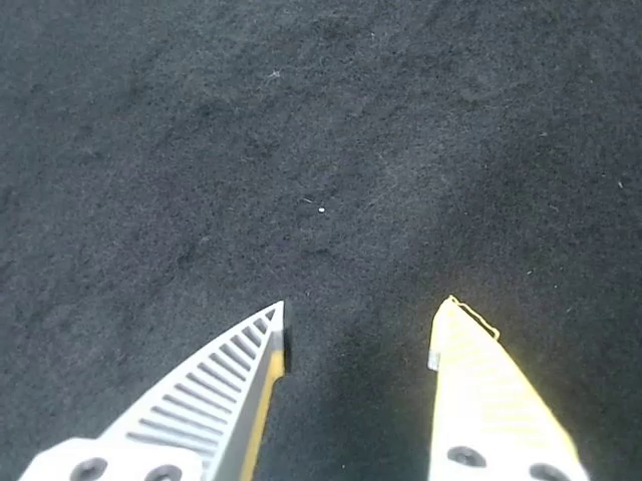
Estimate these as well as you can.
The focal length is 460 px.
Input: What is the distance between the spot at pixel x=37, y=423 and the spot at pixel x=282, y=450, measured point to point (cm)? Number only.
Output: 8.3
Input: What is the distance between the spot at pixel x=280, y=295 and the spot at pixel x=226, y=297, measured point to point (cm)? Number only.
Output: 1.9
Input: What is the distance between the spot at pixel x=357, y=34 and the spot at pixel x=480, y=236, measured point to point (cm)? Number only.
Output: 9.5
